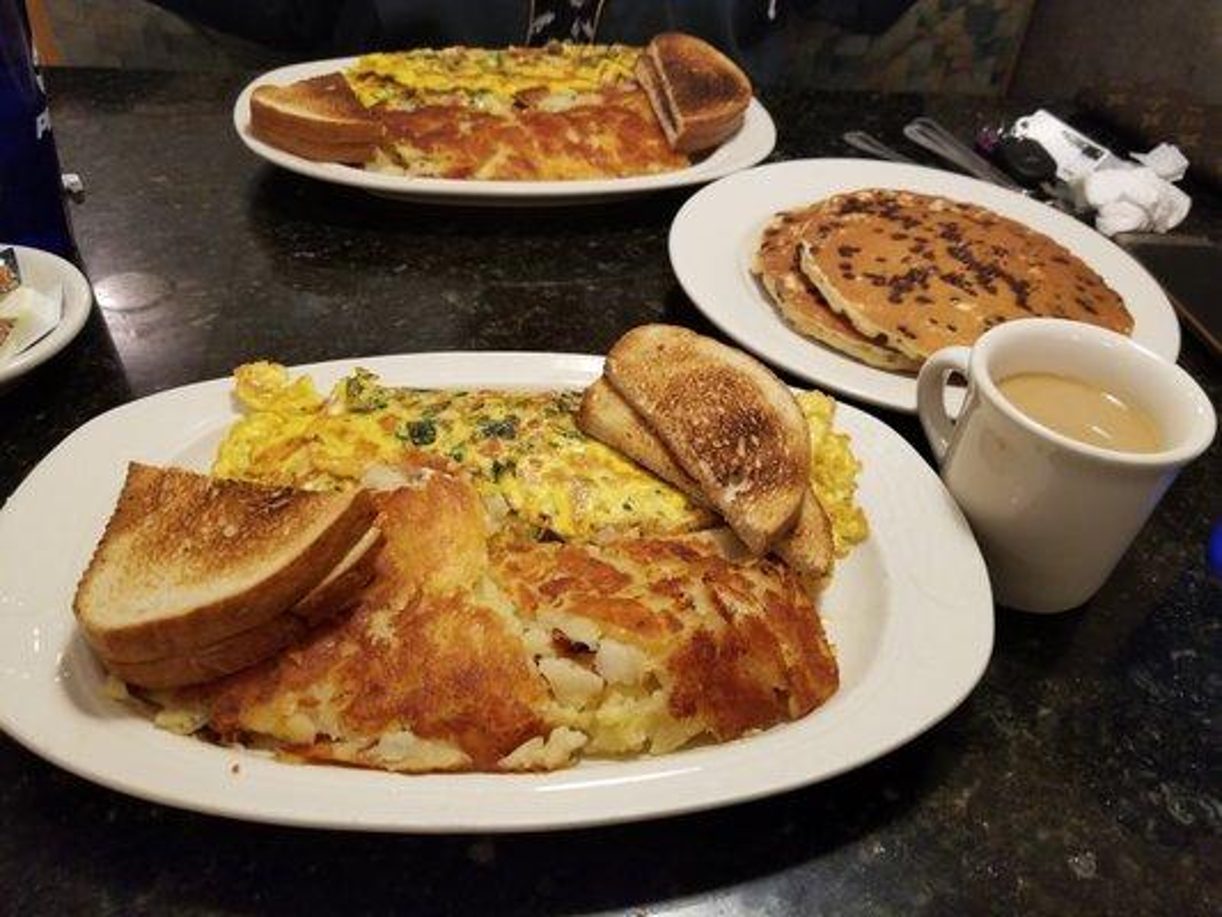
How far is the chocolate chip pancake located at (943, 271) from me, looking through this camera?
About 77.1 centimetres from the camera.

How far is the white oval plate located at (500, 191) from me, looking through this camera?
About 83.7 centimetres from the camera.

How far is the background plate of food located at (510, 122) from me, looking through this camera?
About 89.9 centimetres from the camera.

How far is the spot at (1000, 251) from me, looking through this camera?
About 79.7 centimetres from the camera.

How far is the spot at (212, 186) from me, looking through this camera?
About 89.2 centimetres from the camera.

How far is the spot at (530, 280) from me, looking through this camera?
About 82.7 centimetres from the camera.

